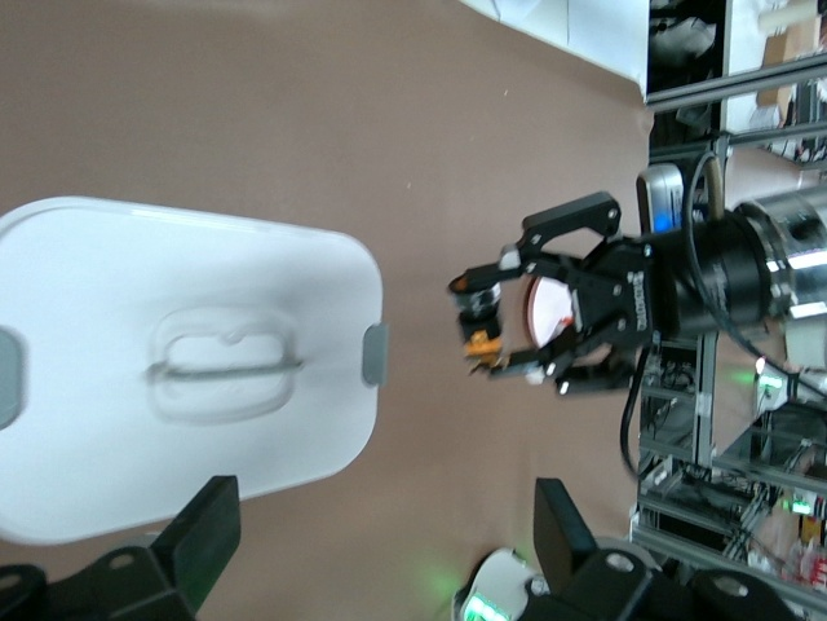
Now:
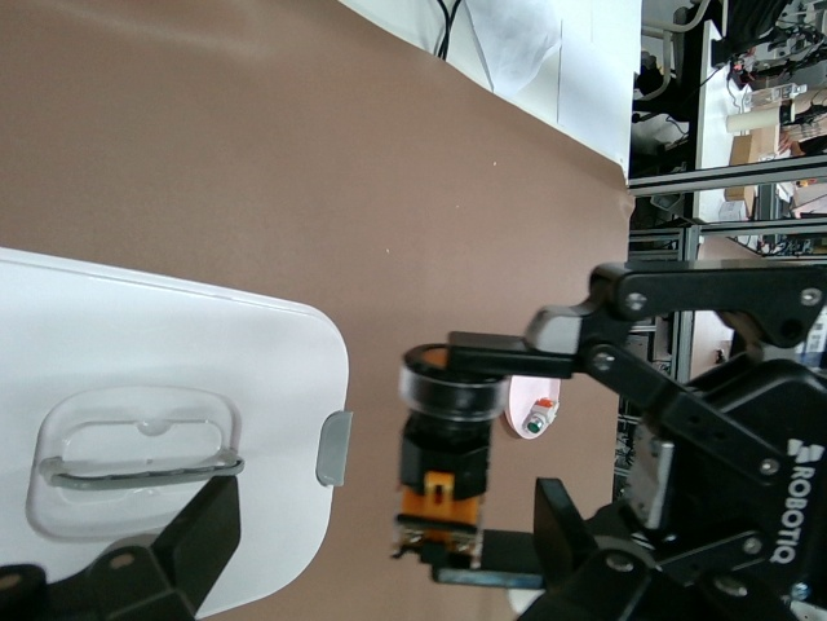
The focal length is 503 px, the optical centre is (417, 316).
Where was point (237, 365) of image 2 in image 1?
[289, 287]
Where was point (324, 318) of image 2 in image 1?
[357, 247]
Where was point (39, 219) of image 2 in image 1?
[114, 180]
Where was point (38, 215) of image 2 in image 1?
[112, 176]
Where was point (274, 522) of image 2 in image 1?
[331, 414]
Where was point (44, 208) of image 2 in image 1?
[116, 170]
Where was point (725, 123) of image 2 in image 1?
[757, 22]
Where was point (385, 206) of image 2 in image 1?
[403, 144]
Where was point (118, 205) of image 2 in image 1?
[173, 162]
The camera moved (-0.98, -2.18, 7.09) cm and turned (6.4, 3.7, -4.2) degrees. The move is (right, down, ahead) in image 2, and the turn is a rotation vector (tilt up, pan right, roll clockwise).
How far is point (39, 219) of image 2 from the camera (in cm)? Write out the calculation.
Same point in image 1: (114, 180)
Lens distortion: small
Corrected for the turn = (114, 180) rotated by (-6.4, -3.7, 4.2) degrees = (86, 211)
Shift in x = 86 - 39 = 47 px
Pixels from centre = 86 - 417 = -331 px
Depth = (focal length * move right - pixels from centre * move ahead) / shift = (503 * (-0.98) - (-331) * 7.09) / 47 = (-492.94 - (-2346.79)) / 47 = 1853.85 / 47 = 39.4 cm
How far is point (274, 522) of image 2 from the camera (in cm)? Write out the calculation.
Same point in image 1: (331, 414)
Lens distortion: small
Corrected for the turn = (331, 414) rotated by (-6.4, -3.7, 4.2) degrees = (285, 468)
Shift in y = 468 - 522 = -54 px
Pixels from centre = 468 - 316 = 152 px
Depth = (focal length * move down - pixels from centre * move ahead) / shift = (503 * (-2.18) - 152 * 7.09) / (-54) = (-1096.54 - 1077.68) / (-54) = -2174.22 / (-54) = 40.3 cm
